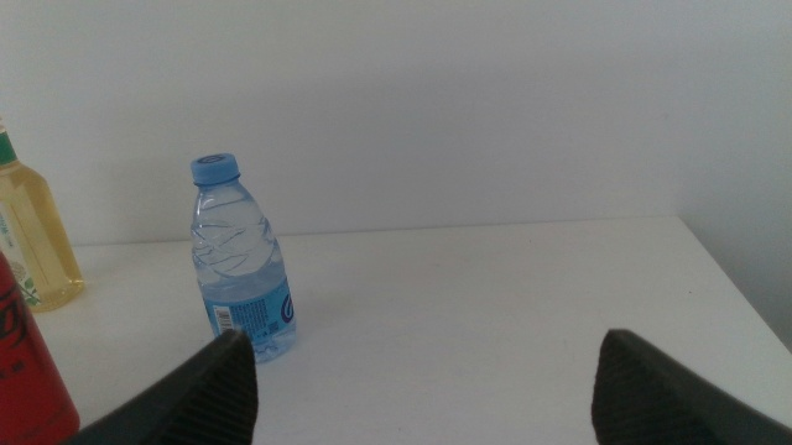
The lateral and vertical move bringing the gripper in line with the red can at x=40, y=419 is 22.4 centimetres to the left and 16.0 centimetres down.
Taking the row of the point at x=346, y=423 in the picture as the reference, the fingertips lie above it.
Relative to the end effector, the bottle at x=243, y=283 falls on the left.
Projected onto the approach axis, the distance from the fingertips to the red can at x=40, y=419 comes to 17.7 centimetres.
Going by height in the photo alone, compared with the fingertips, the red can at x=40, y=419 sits lower.
